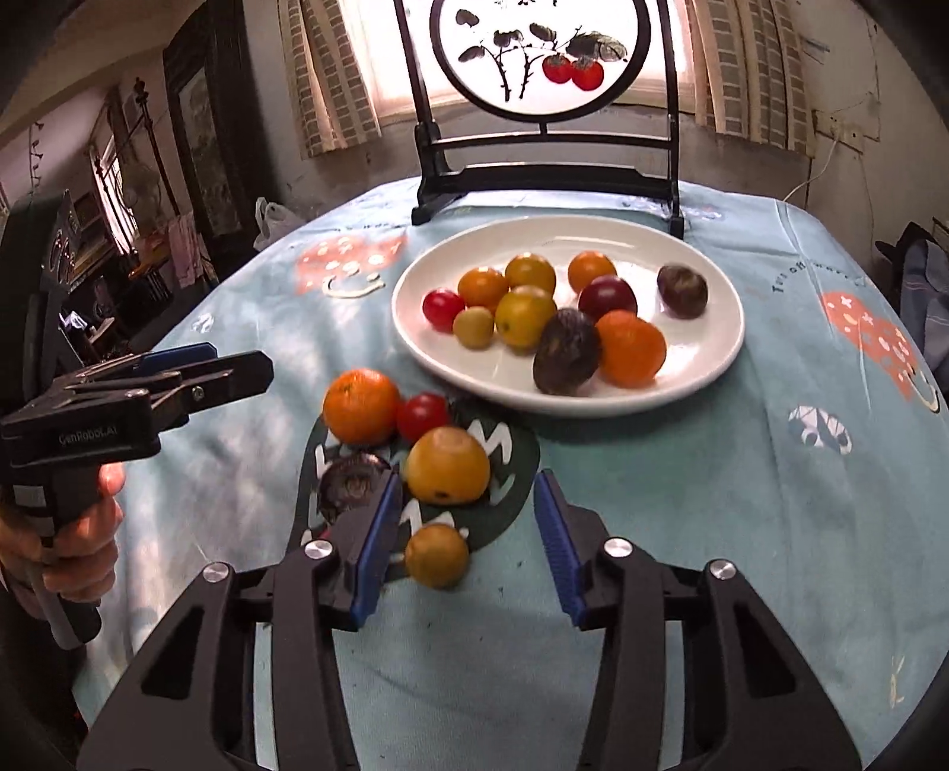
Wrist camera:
> Which of the red tomato seen at (423,413) or the dark fruit seen at (568,351) could be slid left, as the camera sees it, without getting any closer to the other? Format: JSON
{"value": "the red tomato"}
> Suppose you trimmed away the right half of the picture. Would most of the white plate seen at (703,346) remain? Format: JSON
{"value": "no"}
> If I tell you to grab whichever is farther right in the image, which do you take, the red tomato seen at (423,413) or the dark fruit seen at (568,351)? Format: JSON
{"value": "the dark fruit"}
> If a crop mistakenly cut the part of the white plate seen at (703,346) out of the photo, which half was removed, right or left? Format: JSON
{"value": "right"}
